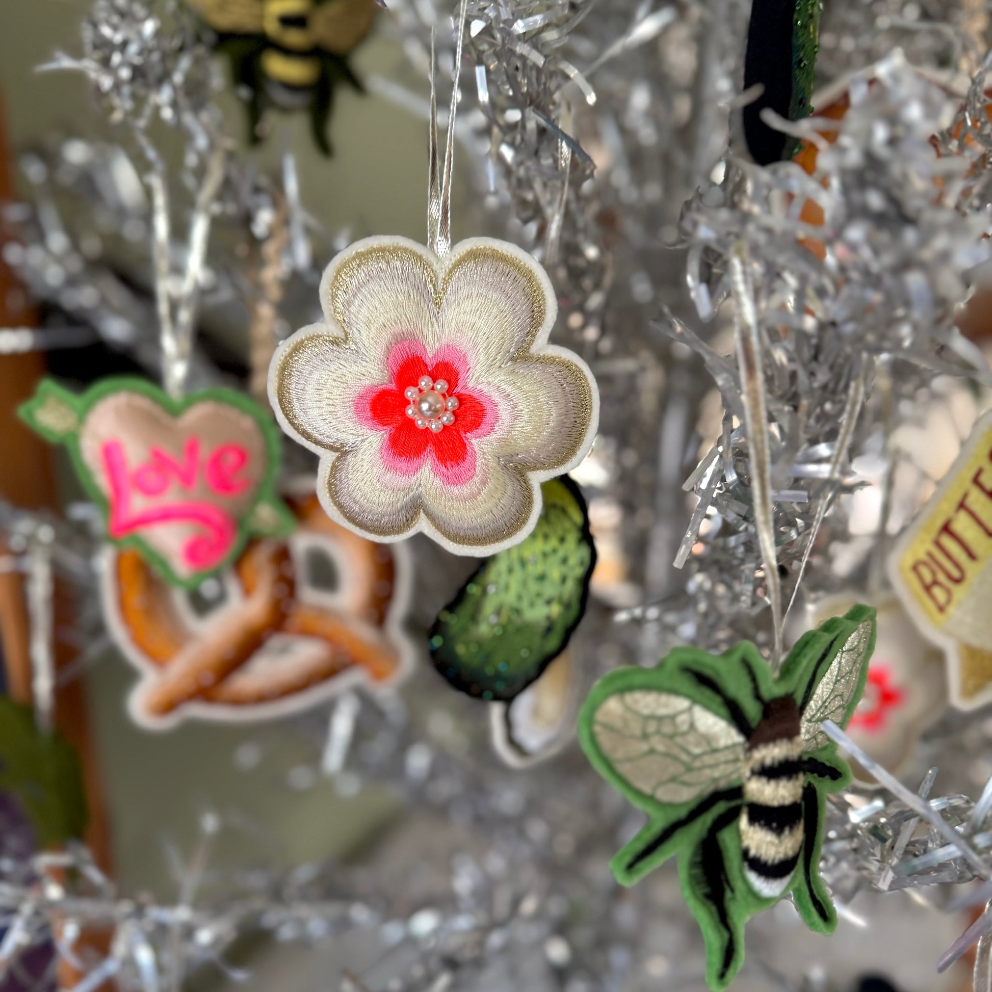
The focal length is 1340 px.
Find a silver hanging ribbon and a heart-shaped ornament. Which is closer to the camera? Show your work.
Silver hanging ribbon: at (757, 435), depth ≈ 29.5 cm
Heart-shaped ornament: at (170, 469), depth ≈ 41.4 cm
Comparison: 29.5 < 41.4
Closer: silver hanging ribbon
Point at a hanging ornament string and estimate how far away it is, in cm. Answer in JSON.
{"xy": [268, 301], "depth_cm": 43.5}
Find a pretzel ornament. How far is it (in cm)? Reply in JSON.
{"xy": [264, 626], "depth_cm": 44.2}
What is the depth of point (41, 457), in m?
0.54
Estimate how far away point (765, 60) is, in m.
0.31
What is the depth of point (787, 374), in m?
0.32
